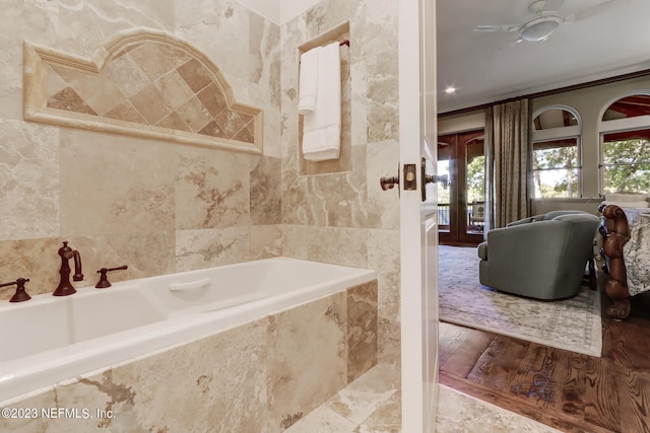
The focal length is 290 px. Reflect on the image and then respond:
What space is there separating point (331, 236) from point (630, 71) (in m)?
5.55

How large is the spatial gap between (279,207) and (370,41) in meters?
1.27

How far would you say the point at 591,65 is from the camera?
14.0 ft

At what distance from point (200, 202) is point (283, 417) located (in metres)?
1.24

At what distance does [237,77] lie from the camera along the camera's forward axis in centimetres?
196

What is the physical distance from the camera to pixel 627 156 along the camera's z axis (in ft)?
14.6

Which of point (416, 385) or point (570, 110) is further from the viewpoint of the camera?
point (570, 110)

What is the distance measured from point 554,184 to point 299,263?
17.1 feet

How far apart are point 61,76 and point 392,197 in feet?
5.61

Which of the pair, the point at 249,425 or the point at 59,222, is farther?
the point at 59,222

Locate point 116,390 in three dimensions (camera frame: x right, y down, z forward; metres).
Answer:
(-0.53, 0.44, 0.74)

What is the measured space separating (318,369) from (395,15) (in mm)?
1875

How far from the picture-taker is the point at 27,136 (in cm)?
124

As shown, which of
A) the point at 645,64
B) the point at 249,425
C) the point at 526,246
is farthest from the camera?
the point at 645,64

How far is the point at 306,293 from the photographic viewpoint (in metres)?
1.25

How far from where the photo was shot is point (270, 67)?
7.09 ft

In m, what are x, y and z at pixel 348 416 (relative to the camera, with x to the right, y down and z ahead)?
(0.10, 0.86, 1.25)

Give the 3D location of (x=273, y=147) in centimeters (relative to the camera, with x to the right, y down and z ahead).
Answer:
(-39, -52, 220)

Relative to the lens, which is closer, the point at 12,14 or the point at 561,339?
the point at 12,14

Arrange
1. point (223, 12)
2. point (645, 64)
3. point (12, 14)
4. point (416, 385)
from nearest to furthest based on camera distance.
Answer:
point (416, 385) → point (12, 14) → point (223, 12) → point (645, 64)

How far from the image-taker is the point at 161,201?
1.62 m

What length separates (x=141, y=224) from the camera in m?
1.55

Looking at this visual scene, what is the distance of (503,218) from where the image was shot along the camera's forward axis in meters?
5.19
